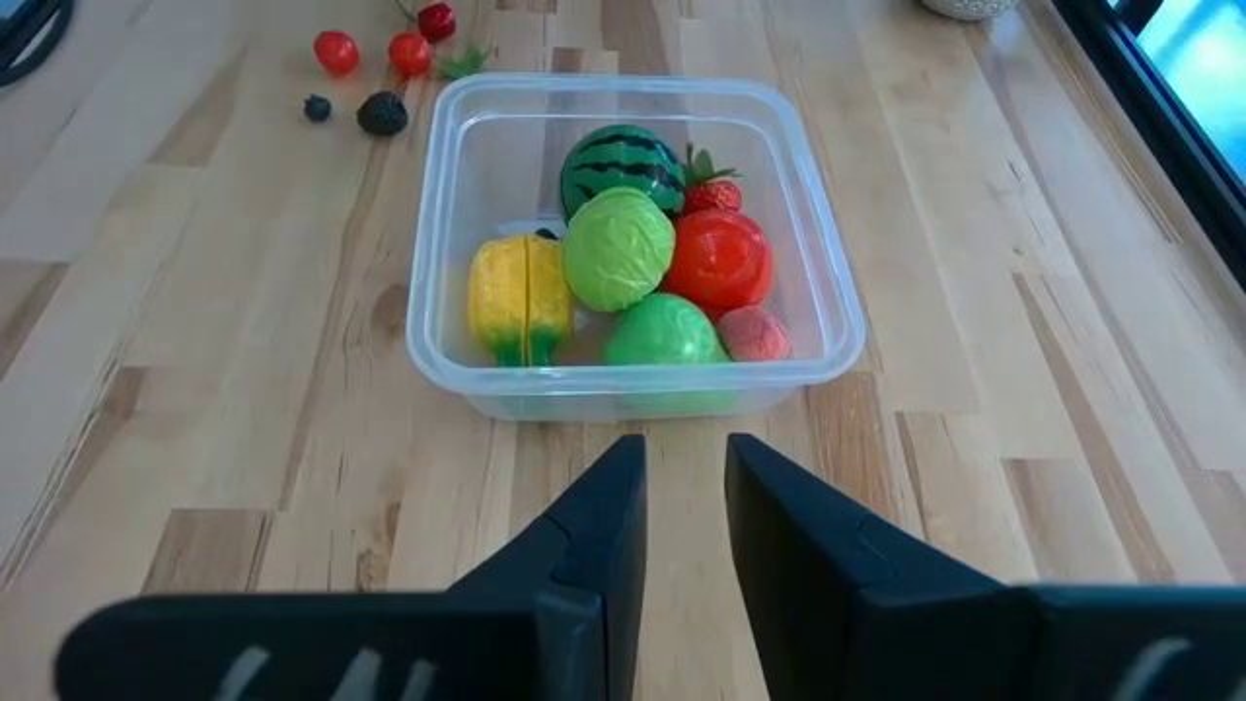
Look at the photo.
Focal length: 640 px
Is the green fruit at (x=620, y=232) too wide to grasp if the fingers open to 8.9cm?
No
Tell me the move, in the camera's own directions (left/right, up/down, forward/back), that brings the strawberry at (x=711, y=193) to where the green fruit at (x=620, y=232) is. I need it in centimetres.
left 4.5, down 3.3 and back 6.5
